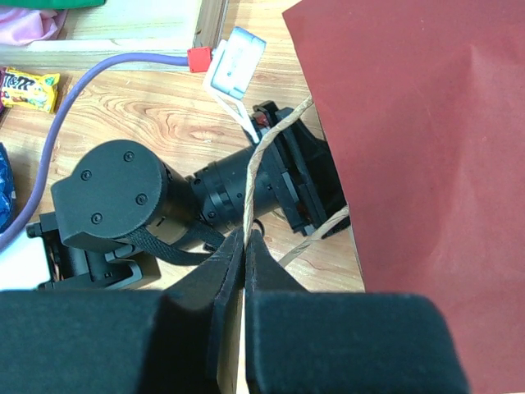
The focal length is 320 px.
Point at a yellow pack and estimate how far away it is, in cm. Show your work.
Position in the image: (25, 89)
Edge pixels: (26, 107), (31, 74)
Apparent span = √((31 - 26)² + (107 - 74)²) = 33 px
Real span ≈ 5.1 cm
Distance = focal length × real span / apparent span = 320 × 5.1 / 33 = 49.5 cm
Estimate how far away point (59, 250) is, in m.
0.236
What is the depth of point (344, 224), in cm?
24.8
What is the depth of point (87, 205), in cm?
17.5
